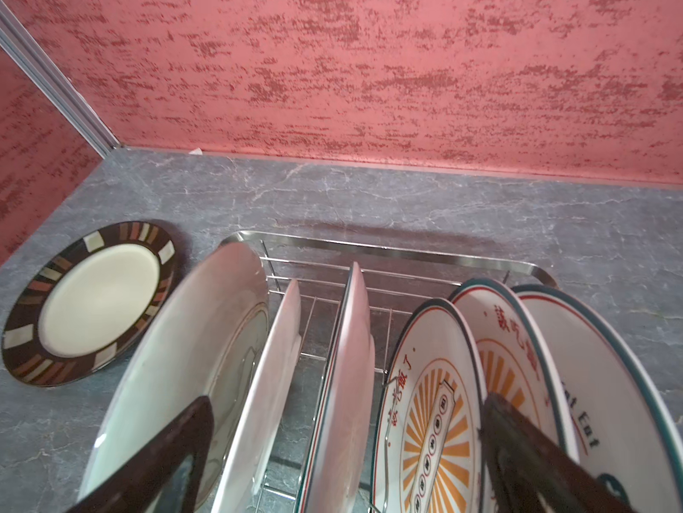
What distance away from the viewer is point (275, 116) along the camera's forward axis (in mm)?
488

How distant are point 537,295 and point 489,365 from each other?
0.172 ft

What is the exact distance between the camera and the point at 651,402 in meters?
0.102

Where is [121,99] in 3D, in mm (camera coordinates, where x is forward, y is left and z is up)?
(545, 420, 281)

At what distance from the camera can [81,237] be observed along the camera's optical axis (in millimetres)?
485

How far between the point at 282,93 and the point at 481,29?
0.283 meters

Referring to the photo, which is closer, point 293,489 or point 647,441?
point 647,441

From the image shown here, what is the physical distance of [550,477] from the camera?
65 millimetres

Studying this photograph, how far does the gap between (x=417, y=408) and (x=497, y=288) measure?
0.117 metres

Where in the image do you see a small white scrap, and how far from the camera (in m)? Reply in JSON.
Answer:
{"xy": [195, 151], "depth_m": 0.581}

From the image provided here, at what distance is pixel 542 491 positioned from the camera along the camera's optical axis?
0.214ft

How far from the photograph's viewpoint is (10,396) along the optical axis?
0.354 metres

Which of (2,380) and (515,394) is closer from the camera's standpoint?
(515,394)

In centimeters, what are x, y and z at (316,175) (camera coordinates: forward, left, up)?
(49.3, 4.3, 13.1)

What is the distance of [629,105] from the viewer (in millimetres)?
348

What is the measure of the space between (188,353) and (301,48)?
1.298 feet

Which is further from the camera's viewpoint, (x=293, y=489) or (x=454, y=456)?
(x=293, y=489)

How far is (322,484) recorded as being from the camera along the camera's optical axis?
0.339ft
